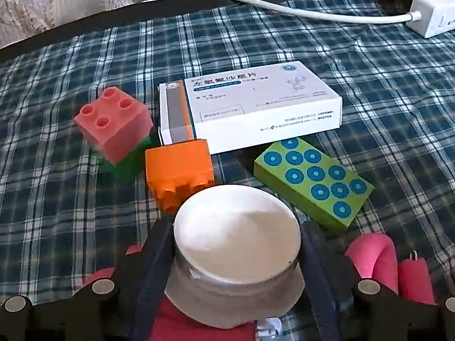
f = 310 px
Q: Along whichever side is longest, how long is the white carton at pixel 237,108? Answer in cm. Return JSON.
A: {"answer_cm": 9.8}
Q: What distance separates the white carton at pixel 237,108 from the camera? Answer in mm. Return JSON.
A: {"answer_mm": 160}
